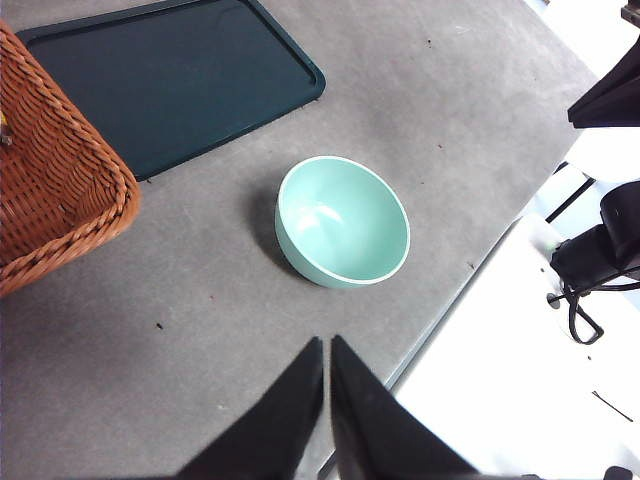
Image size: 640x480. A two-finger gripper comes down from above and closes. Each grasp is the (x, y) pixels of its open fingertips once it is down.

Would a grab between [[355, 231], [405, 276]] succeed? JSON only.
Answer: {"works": true}

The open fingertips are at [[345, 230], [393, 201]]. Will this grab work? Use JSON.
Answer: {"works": true}

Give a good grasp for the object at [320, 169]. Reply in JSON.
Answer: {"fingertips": [[272, 165], [315, 206]]}

